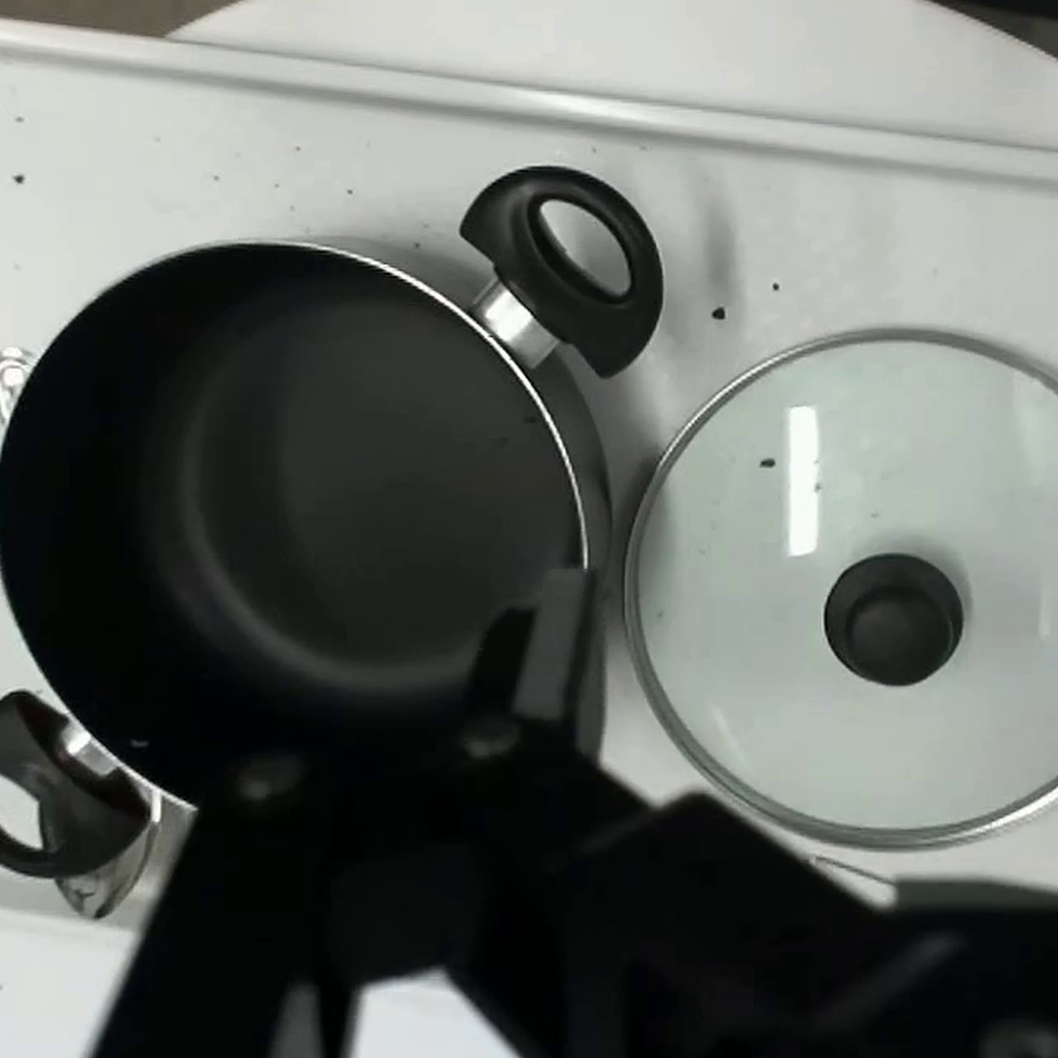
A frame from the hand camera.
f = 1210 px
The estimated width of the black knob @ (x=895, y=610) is 5.6 cm.
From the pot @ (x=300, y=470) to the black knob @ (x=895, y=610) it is 29.6 cm.
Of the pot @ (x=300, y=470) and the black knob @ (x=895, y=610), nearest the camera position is the black knob.
